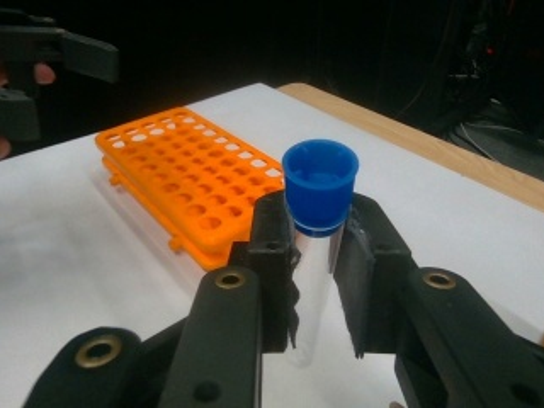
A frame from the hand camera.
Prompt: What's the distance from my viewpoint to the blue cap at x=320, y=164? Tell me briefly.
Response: Looks like 7.1 centimetres.

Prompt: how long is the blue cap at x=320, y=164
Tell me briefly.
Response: 1.9 centimetres end to end.

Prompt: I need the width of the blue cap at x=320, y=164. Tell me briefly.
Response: Roughly 1.2 centimetres.

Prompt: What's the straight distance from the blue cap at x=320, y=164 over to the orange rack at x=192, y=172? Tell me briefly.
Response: Just about 30.9 centimetres.

